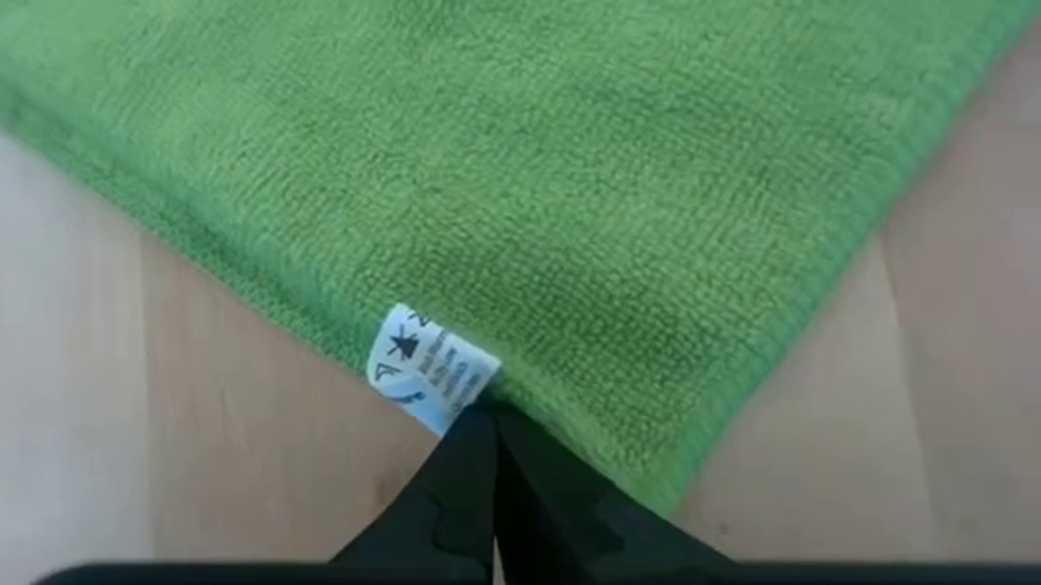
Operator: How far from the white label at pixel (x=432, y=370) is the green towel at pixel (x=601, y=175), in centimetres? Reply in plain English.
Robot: The estimated distance from the white label at pixel (x=432, y=370) to the green towel at pixel (x=601, y=175) is 4.5 centimetres.
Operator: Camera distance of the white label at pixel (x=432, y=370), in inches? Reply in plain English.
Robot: The distance from the camera to the white label at pixel (x=432, y=370) is 4.0 inches.
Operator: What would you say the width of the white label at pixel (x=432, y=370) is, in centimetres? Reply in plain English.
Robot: From the image, the width of the white label at pixel (x=432, y=370) is estimated at 1.9 centimetres.
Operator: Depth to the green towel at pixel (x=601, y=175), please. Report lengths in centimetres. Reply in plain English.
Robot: The camera sees the green towel at pixel (x=601, y=175) at a depth of 10.4 centimetres.
